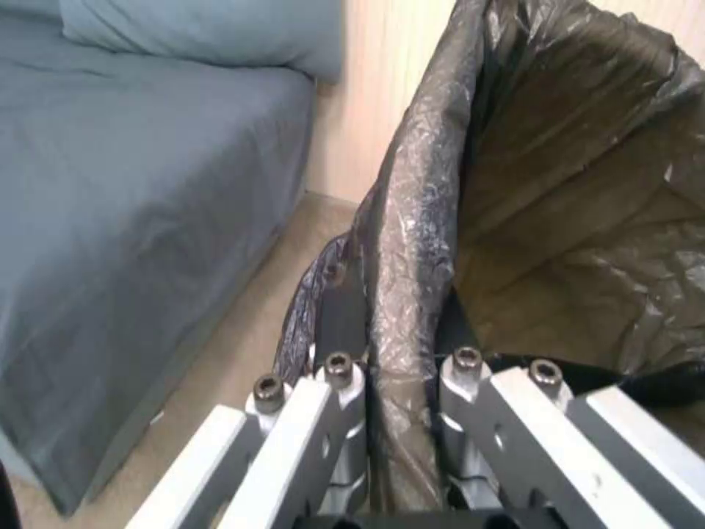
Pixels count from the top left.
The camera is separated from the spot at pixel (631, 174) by 19.0cm.
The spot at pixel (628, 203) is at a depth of 19.6cm.
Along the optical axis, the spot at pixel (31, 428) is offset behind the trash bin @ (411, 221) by 18.7cm.
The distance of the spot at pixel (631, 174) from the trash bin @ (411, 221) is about 15.1cm.
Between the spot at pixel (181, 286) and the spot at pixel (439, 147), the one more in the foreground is the spot at pixel (439, 147).
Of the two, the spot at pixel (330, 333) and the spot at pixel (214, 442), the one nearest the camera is the spot at pixel (214, 442).
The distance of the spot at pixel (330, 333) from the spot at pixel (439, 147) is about 6.1cm.
